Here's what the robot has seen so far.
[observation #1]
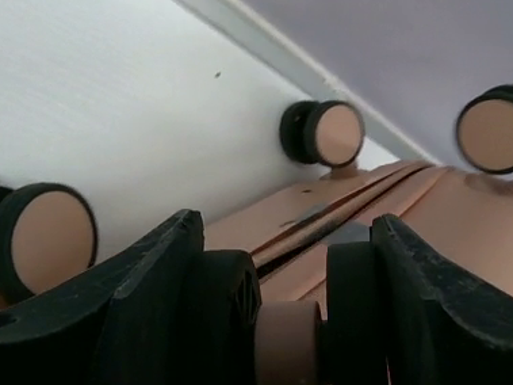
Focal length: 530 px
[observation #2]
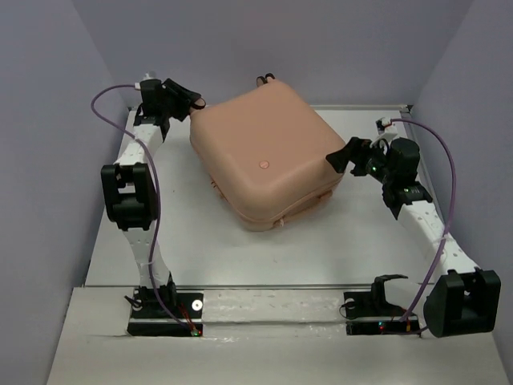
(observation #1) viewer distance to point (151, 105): 34.1 centimetres.
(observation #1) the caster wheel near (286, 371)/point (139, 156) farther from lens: Point (139, 156).
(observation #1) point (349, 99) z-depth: 52.9 centimetres.
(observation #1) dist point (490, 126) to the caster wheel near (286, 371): 28.0 centimetres.
